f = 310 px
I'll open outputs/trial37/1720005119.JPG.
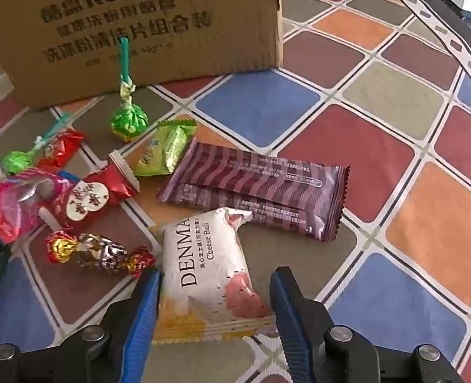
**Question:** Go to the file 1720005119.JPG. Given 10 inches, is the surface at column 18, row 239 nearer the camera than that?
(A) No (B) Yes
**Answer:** B

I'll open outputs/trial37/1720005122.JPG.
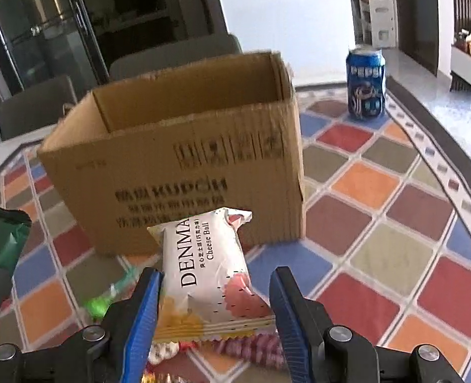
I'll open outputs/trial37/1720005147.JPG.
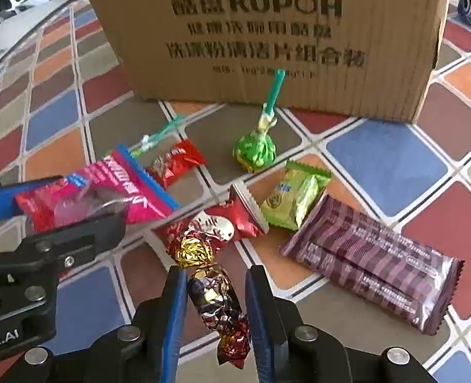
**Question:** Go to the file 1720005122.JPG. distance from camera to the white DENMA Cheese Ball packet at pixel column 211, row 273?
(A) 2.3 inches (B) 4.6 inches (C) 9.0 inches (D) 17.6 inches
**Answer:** B

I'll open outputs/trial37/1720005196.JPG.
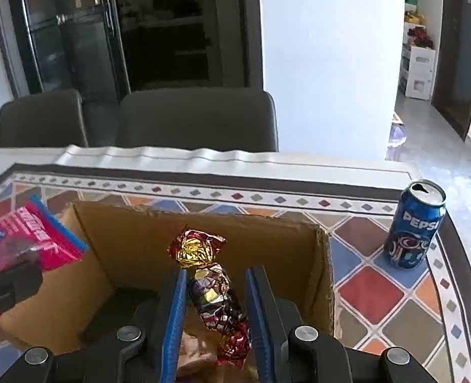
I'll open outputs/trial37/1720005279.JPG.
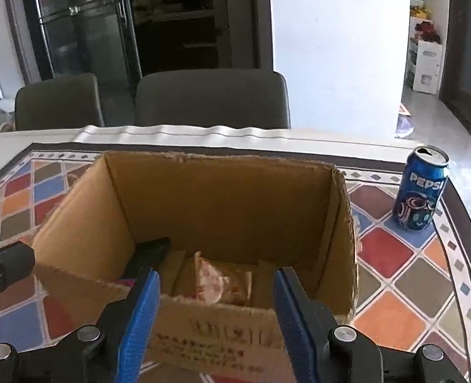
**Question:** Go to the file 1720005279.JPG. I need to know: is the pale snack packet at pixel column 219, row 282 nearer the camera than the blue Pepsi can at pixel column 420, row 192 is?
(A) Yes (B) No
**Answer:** A

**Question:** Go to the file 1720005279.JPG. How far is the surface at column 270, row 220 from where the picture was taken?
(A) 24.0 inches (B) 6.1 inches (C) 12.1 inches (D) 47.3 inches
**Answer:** C

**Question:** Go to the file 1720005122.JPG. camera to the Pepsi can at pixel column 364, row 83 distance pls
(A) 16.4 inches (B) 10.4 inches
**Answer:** A

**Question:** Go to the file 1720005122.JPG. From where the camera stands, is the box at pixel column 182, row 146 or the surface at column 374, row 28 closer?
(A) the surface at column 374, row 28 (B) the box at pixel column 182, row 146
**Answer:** B

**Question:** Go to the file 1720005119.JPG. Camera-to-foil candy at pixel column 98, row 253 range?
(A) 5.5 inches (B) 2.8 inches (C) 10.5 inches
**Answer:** A

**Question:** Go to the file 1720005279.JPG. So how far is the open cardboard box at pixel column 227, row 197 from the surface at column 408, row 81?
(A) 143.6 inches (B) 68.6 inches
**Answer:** A

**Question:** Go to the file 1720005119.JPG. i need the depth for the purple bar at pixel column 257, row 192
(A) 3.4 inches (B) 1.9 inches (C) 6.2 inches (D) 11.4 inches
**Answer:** C

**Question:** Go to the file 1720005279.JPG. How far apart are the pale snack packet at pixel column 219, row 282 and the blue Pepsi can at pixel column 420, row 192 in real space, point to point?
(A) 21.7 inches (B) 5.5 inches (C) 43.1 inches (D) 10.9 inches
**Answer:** D

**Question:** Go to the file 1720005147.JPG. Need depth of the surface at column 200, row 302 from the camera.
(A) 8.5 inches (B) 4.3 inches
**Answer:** B

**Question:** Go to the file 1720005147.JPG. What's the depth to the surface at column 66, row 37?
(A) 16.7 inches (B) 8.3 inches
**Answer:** A

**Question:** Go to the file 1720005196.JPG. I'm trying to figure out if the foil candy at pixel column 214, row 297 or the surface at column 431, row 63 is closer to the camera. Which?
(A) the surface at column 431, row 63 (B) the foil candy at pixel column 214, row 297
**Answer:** B

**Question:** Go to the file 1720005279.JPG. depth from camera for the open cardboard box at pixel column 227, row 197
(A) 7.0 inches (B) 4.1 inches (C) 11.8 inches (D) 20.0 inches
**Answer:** C

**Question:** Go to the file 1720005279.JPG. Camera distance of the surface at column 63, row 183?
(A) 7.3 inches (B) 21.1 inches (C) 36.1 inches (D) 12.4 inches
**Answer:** B

